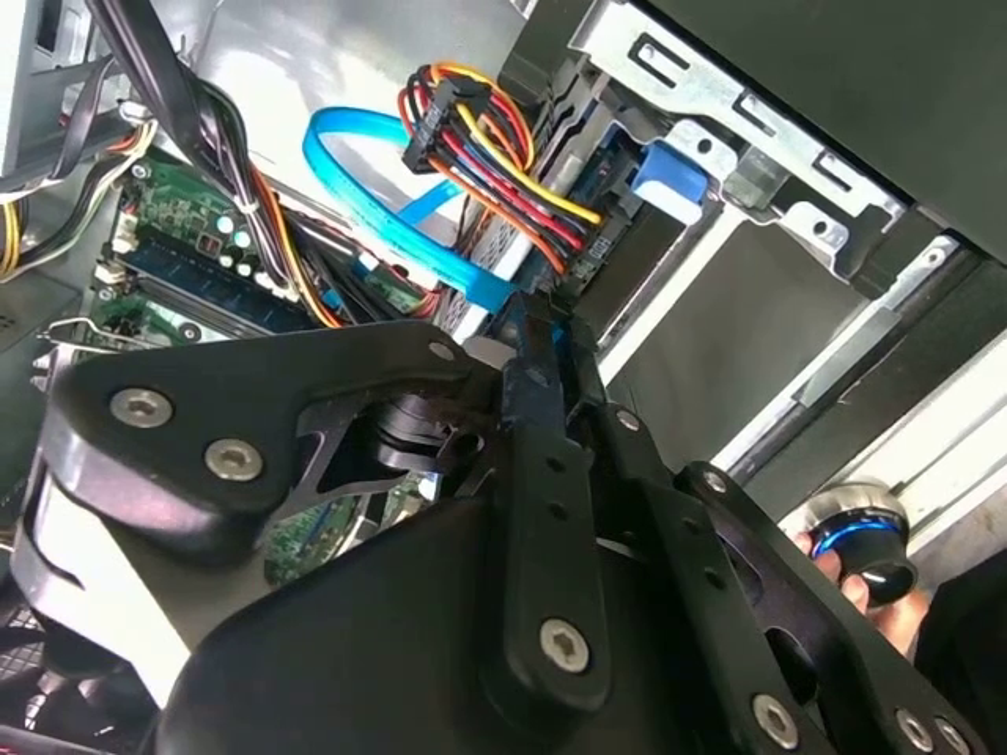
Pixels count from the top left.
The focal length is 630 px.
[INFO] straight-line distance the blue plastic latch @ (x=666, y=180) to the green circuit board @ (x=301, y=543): 348 millimetres
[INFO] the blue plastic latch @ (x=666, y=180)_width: 16 millimetres
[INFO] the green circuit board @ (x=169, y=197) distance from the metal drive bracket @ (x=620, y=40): 250 millimetres
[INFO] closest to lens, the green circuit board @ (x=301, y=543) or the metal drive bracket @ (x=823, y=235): the metal drive bracket
